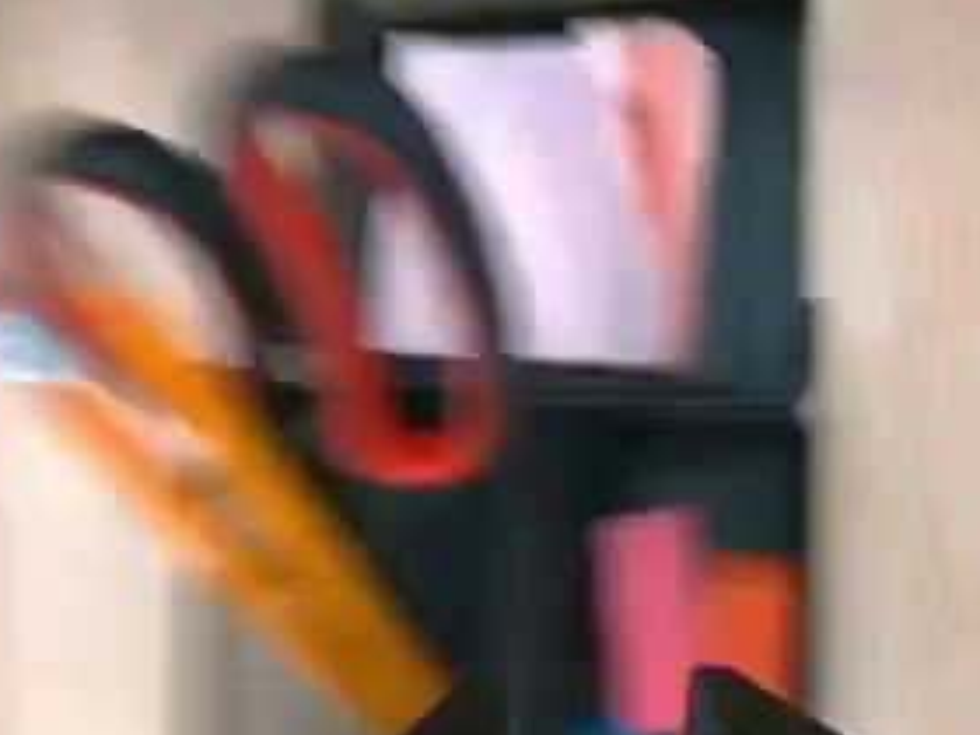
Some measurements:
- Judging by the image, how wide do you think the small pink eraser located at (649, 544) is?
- approximately 22mm
